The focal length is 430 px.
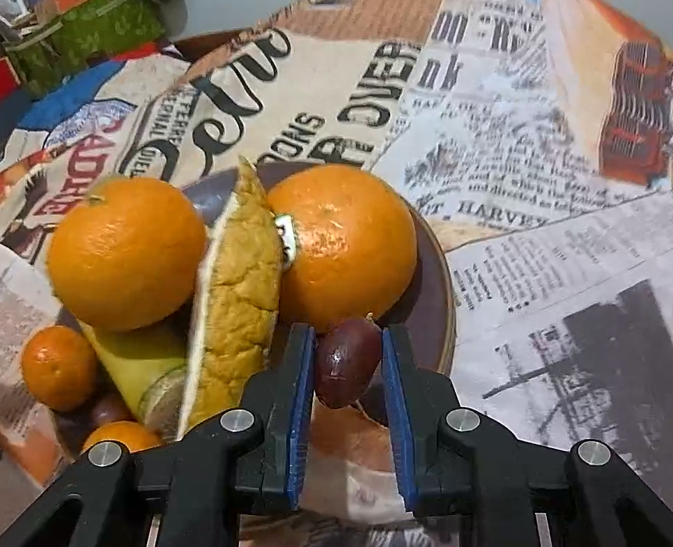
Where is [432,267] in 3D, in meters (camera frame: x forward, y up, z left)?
(0.176, 0.002, -0.040)

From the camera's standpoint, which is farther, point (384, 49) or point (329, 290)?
point (384, 49)

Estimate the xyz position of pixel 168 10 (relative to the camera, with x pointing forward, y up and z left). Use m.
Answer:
(1.389, 1.029, 0.678)

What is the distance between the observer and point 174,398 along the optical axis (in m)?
0.146

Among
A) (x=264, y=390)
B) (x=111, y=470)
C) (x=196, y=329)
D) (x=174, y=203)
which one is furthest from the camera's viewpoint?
(x=174, y=203)

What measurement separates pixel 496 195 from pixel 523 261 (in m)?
0.050

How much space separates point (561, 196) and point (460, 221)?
65mm

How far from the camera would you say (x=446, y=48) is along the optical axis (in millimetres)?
348

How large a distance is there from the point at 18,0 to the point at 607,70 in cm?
197.9

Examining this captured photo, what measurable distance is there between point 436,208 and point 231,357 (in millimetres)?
146

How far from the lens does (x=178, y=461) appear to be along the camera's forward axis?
2.75 inches

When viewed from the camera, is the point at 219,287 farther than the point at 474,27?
No

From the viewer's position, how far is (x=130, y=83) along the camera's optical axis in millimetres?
814

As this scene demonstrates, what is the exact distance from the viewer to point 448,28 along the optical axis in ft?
1.189

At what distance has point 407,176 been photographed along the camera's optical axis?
0.258 m

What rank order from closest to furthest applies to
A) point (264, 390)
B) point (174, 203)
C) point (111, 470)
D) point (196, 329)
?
point (111, 470) < point (264, 390) < point (196, 329) < point (174, 203)

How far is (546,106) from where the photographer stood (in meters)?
0.272

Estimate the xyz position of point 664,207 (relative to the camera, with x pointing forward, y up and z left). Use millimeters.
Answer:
(196, 34, -190)

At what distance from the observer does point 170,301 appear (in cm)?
13.9

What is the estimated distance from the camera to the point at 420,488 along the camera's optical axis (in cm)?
7.0

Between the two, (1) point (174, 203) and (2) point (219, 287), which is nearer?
(2) point (219, 287)

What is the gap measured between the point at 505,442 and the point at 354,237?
9.1cm

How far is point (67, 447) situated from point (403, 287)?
157 mm
